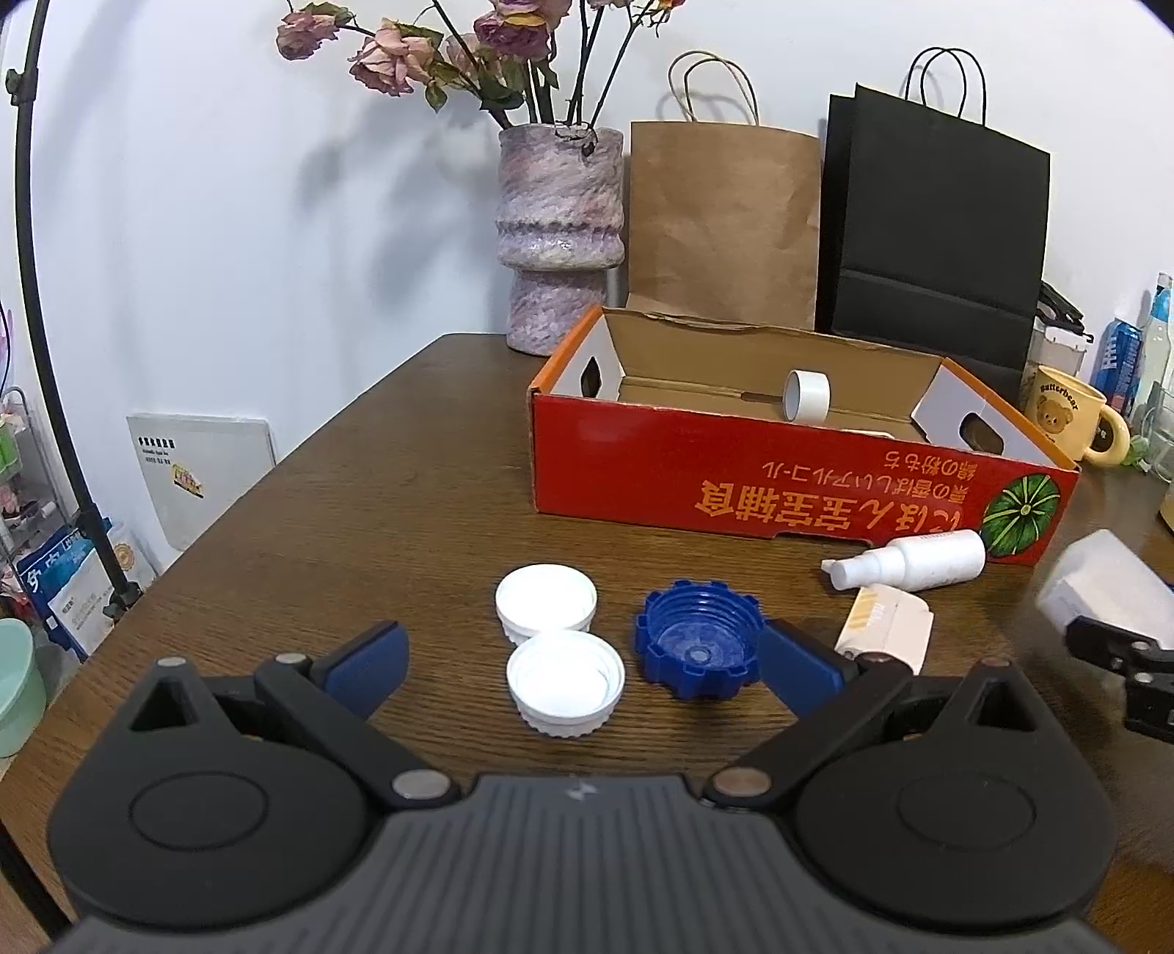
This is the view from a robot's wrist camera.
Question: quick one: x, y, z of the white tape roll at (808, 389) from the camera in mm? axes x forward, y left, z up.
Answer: (398, -175, 78)

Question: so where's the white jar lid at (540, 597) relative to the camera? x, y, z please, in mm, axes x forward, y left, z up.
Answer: (221, 18, -44)

